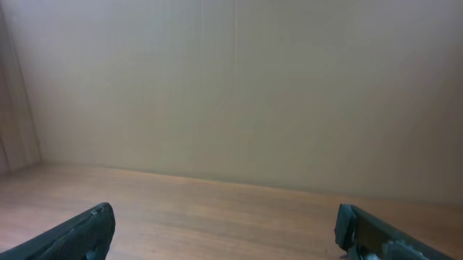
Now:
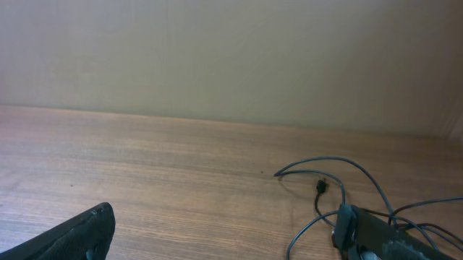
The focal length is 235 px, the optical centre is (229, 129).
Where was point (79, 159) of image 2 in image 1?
[156, 225]
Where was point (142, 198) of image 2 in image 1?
out of view
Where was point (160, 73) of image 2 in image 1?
[224, 143]
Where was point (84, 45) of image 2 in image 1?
[163, 121]
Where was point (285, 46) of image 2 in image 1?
[342, 119]
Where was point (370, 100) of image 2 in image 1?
[444, 171]
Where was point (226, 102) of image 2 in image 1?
[285, 170]
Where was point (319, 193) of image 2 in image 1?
out of view
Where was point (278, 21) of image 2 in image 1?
[334, 97]
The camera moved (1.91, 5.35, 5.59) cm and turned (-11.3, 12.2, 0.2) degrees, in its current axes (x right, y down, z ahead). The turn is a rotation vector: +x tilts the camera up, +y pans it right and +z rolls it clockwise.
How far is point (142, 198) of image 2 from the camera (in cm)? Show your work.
Same point in image 1: out of view, so can't triangulate
Estimated depth ≈ 36.3 cm
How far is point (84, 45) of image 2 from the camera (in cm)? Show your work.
Same point in image 1: (163, 121)
Lens distortion: small
Corrected for the turn = (163, 121) rotated by (11.3, -12.2, -0.2) degrees = (102, 71)
Disparity in y = 71 - 45 = 26 px
Pixels from centre = 71 - 129 = -58 px
Depth = (focal length * move down - pixels from centre * move ahead) / disparity = (235 * 5.35 - (-58) * 5.59) / 26 = (1257.25 - (-324.22)) / 26 = 1581.47 / 26 = 60.8 cm
